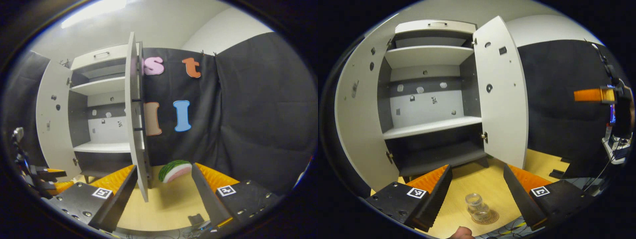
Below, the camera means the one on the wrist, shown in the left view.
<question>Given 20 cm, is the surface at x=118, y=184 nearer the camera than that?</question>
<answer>yes</answer>
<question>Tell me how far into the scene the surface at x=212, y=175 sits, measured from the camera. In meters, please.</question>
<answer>approximately 0.099 m</answer>
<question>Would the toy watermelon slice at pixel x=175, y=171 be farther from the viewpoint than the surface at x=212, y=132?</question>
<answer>no</answer>
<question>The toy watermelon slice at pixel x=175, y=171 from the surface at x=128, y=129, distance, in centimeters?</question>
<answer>approximately 62.6 cm</answer>
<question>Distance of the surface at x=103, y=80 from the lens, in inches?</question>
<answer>approximately 21.0 in</answer>
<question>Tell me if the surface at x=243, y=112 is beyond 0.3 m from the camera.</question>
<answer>yes</answer>
